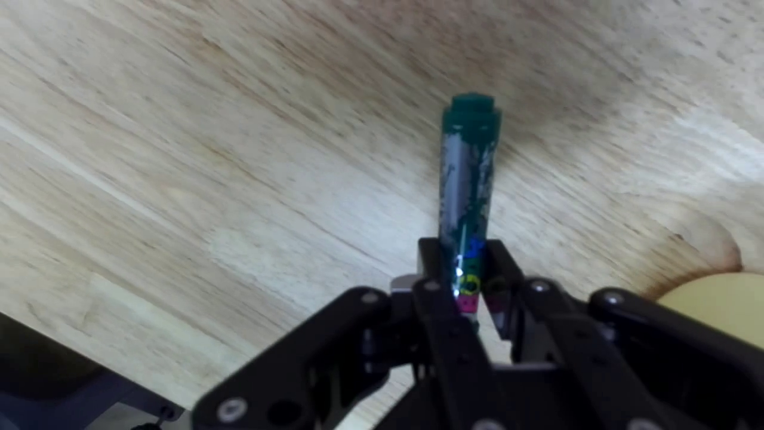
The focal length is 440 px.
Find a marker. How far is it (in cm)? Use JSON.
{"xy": [470, 115], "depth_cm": 13.5}
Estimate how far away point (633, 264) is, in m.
0.22
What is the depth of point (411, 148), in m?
0.21
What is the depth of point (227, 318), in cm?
26.2
